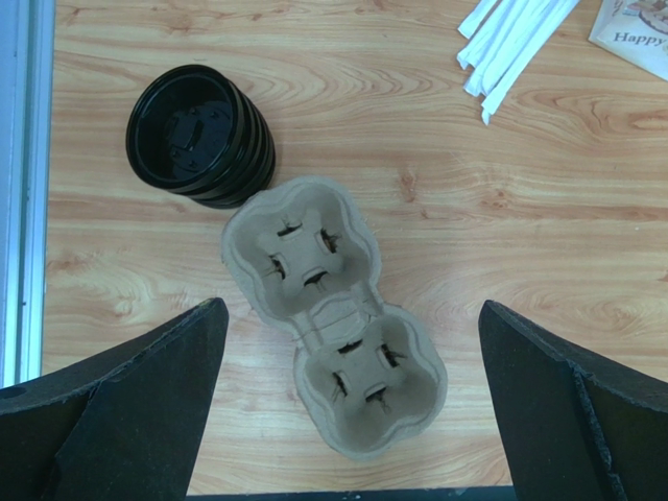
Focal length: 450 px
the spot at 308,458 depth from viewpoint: 41.2 centimeters
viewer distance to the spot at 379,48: 42.7 centimeters
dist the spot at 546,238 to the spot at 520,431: 36.3 centimeters
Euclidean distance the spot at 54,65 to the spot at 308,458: 42.1 centimeters
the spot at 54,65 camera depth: 41.1 centimeters
